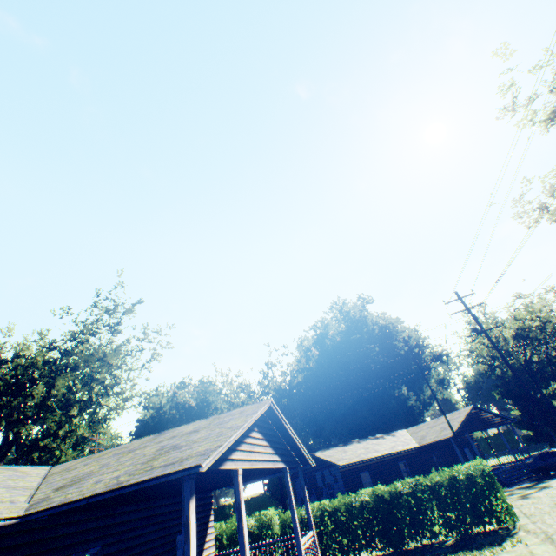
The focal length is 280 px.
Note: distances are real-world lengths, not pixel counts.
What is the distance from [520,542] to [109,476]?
640 inches

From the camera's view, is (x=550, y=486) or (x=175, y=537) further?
(x=550, y=486)

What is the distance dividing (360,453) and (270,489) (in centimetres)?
4806

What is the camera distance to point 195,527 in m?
5.54

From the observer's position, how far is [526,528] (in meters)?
12.7

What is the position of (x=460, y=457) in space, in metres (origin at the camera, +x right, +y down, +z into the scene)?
(16.93, 16.61, 25.73)

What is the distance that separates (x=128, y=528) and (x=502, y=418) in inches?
1481

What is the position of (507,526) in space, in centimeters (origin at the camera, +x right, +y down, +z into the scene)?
(1137, 1231, 1375)

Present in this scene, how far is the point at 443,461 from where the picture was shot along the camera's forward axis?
3044 centimetres

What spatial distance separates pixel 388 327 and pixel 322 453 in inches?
1330

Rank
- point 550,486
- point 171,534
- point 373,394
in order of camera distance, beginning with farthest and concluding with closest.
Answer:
point 373,394, point 550,486, point 171,534

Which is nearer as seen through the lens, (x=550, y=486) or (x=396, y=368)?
(x=550, y=486)

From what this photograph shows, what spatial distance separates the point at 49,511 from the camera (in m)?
5.93

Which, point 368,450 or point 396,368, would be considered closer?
point 368,450

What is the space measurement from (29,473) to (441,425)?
113 feet

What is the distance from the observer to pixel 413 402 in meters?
44.4

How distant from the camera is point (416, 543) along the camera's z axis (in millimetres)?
14133

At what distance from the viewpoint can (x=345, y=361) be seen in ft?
152

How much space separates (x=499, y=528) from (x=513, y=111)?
833 inches

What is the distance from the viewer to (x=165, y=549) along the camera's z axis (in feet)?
35.1

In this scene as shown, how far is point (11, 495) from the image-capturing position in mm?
7250

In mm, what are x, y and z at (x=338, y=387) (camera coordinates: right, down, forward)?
(10371, 18876, 47750)

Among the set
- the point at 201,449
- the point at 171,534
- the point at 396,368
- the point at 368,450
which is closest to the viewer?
the point at 201,449
